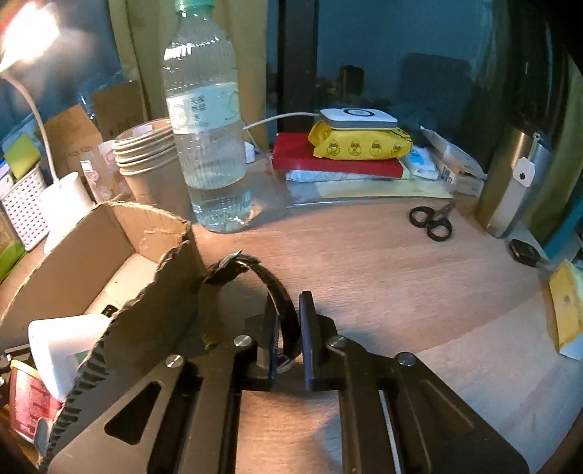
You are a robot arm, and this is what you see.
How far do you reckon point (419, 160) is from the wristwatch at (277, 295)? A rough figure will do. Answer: Just about 0.32 m.
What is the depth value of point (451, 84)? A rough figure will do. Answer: It's roughly 0.35 m from the lens.
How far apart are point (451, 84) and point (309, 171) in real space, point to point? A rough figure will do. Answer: Estimated: 0.49 m.
